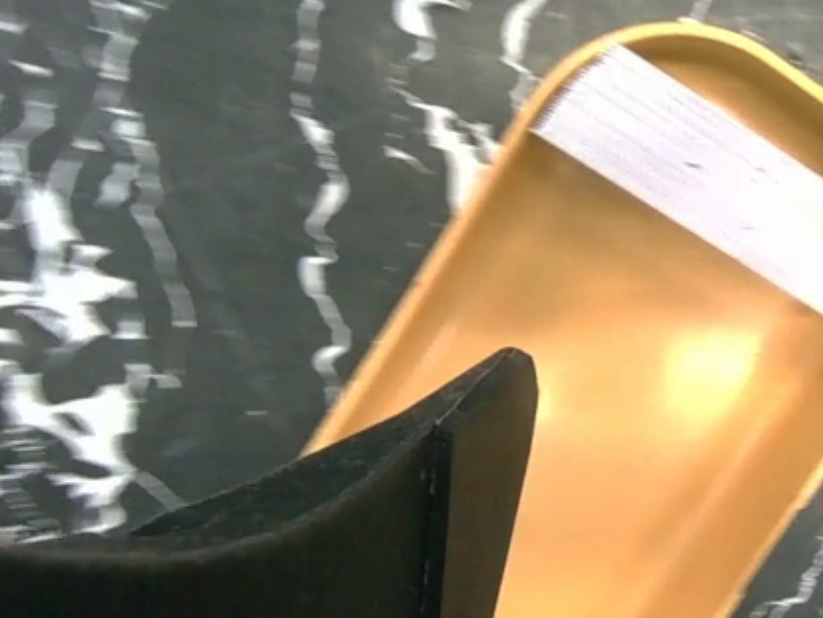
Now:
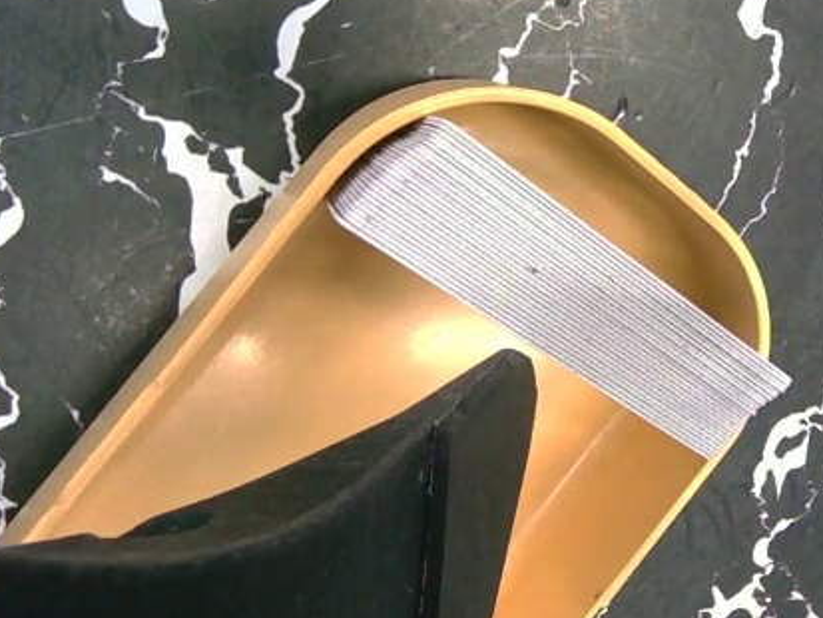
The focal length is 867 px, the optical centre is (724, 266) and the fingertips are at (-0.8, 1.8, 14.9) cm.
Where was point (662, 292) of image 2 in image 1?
[818, 186]
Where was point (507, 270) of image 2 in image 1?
[670, 165]
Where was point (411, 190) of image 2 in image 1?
[587, 101]
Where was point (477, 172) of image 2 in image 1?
[639, 82]
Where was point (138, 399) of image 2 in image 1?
[393, 327]
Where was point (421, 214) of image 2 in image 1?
[596, 120]
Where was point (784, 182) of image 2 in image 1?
out of view
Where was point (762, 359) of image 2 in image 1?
out of view
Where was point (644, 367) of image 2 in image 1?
[804, 254]
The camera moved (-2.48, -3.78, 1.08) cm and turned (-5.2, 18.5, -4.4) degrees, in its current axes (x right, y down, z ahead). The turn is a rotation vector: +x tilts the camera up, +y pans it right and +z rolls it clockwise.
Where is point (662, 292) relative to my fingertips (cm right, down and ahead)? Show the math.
Same point in image 1: (818, 186)
Lens distortion: small
Without the rotation = (818, 186) rotated by (5.2, -18.5, 4.4) degrees = (544, 100)
Shift in y = 100 − 292 = -192 px
Pixels from centre = 100 − 266 = -166 px
Depth = (focal length × move down − pixels from centre × move ahead) / shift = (867 × (-3.78) − (-166) × 1.08) / (-192) = (-3277.26 − (-179.28)) / (-192) = -3097.98 / (-192) = 16.1 cm
Right of the camera = (x − centre x) × depth / focal length = (662 − 724) × 16.1 / 867 = -1.2 cm
Down from the camera = (y − centre y) × depth / focal length = (292 − 266) × 16.1 / 867 = 0.5 cm
Offset = (right, down, depth) − fingertips = (-1.2, 0.5, 16.1) − (-0.8, 1.8, 14.9) = (-0.4, -1.3, 1.2) cm
Between the fingers? no
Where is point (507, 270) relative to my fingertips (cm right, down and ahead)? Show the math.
Same point in image 1: (670, 165)
Lens distortion: small
Without the rotation = (670, 165) rotated by (5.2, -18.5, 4.4) degrees = (382, 57)
Shift in y = 57 − 270 = -213 px
Pixels from centre = 57 − 266 = -209 px
Depth = (focal length × move down − pixels from centre × move ahead) / shift = (867 × (-3.78) − (-209) × 1.08) / (-213) = (-3277.26 − (-225.72)) / (-213) = -3051.54 / (-213) = 14.3 cm
Right of the camera = (x − centre x) × depth / focal length = (507 − 724) × 14.3 / 867 = -3.6 cm
Down from the camera = (y − centre y) × depth / focal length = (270 − 266) × 14.3 / 867 = 0.1 cm
Offset = (right, down, depth) − fingertips = (-3.6, 0.1, 14.3) − (-0.8, 1.8, 14.9) = (-2.8, -1.7, -0.6) cm
Between the fingers? maybe
